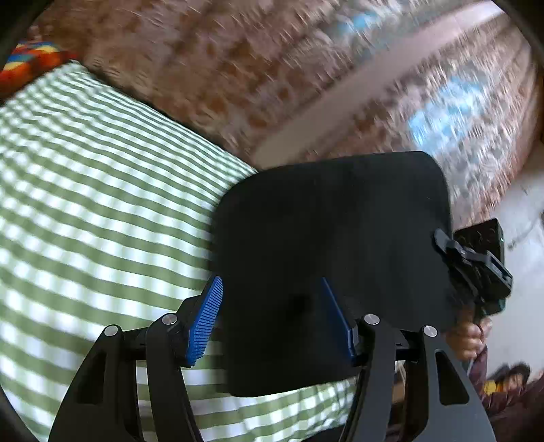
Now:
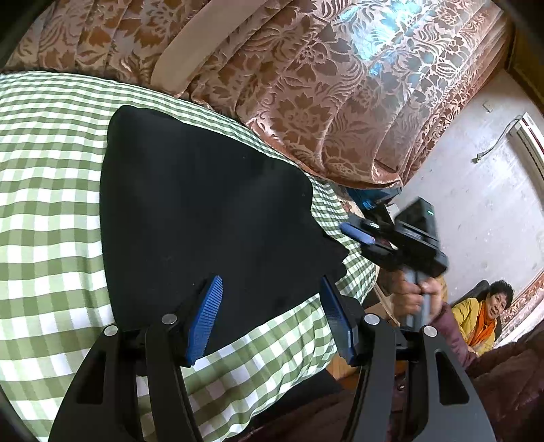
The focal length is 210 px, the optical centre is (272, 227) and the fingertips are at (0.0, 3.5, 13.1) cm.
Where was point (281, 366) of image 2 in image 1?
[309, 417]
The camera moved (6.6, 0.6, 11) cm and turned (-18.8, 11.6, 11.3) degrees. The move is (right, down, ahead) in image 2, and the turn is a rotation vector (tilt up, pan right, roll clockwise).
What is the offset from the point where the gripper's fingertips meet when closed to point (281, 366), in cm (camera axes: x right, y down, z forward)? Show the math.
Same point in image 1: (309, 417)
Lens distortion: too large to triangulate
Depth ≈ 18.7 cm
Right of the camera ≈ 1.0 cm
Down from the camera ≈ 14.8 cm
Offset = (right, down, depth) − fingertips = (1.0, 14.8, 18.7) − (0.0, 3.5, 13.1) = (1.0, 11.3, 5.6) cm
Would the fingertips close on that exact spot? no
